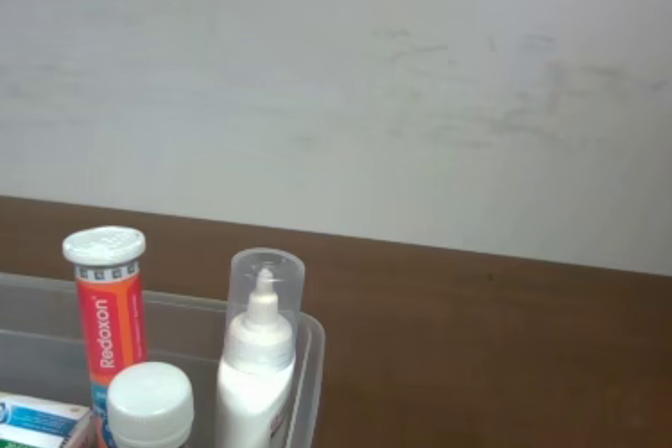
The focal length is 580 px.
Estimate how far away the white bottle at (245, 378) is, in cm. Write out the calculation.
Physical size ≈ 3.0 cm
Edge pixels: (220, 376), (291, 384)
Size in pixels = √((291 - 220)² + (384 - 376)²) = 71 px
Distance = focal length × physical size / size in pixels = 580 × 3.0 / 71 = 24.5 cm
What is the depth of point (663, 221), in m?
0.572
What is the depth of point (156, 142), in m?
0.617
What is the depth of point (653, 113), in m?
0.528
